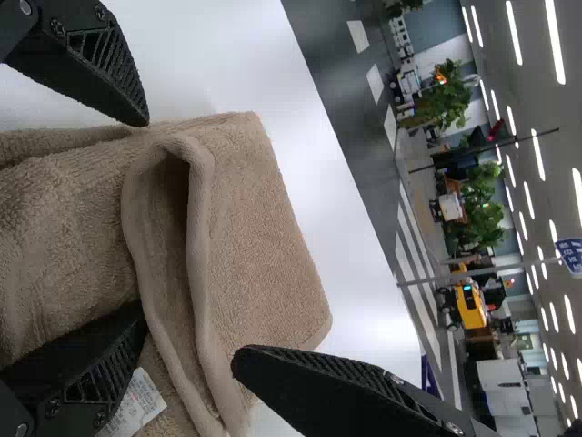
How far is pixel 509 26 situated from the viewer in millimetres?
6943

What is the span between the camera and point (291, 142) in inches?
17.34

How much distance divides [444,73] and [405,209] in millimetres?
5352

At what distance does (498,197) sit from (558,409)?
5858 millimetres

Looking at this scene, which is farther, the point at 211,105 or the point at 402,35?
the point at 402,35

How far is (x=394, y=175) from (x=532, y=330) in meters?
6.182

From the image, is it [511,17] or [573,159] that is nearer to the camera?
[573,159]

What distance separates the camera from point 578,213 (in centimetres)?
602.9

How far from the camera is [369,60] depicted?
6992mm

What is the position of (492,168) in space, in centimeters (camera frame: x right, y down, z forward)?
(631.1, -144.1, 1107.8)

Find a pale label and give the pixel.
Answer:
(136,402)

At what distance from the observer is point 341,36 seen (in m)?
5.372

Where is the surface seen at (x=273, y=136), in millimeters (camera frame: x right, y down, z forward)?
(-19, -88, 400)

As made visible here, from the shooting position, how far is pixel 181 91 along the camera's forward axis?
27.9 centimetres

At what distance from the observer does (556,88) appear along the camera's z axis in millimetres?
5546

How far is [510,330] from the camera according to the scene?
354.49 inches

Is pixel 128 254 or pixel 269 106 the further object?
pixel 269 106

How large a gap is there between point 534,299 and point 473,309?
359.5 centimetres
